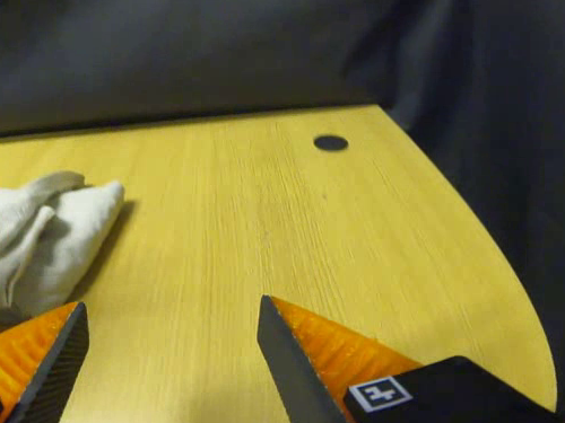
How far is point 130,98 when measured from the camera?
1.883ft

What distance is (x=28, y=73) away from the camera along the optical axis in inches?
19.17

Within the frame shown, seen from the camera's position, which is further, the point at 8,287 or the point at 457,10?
the point at 457,10

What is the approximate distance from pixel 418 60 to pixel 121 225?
0.622m

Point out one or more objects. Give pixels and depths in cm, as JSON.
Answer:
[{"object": "table", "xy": [233, 216], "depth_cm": 43.9}, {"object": "trousers", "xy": [7, 239], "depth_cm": 27.4}]

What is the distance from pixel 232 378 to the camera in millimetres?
273

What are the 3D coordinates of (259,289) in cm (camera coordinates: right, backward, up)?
(-1.9, -35.2, -8.7)

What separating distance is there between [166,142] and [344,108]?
35.0 centimetres

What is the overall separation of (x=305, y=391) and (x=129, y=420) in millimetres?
215

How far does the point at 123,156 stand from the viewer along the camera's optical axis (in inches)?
21.63

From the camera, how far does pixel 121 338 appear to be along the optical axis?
291 mm

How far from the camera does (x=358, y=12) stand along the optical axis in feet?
1.809

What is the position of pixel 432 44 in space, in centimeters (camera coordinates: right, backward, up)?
(31.6, -59.1, 33.3)

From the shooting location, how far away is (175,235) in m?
0.408

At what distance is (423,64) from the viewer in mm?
622

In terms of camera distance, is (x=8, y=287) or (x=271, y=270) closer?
(x=8, y=287)

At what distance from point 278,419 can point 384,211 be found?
29.7 cm

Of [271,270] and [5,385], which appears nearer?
[5,385]
